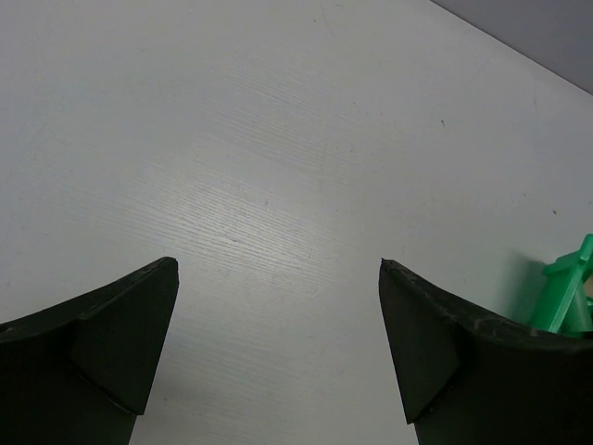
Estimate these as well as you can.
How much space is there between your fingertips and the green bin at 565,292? 38.0 centimetres
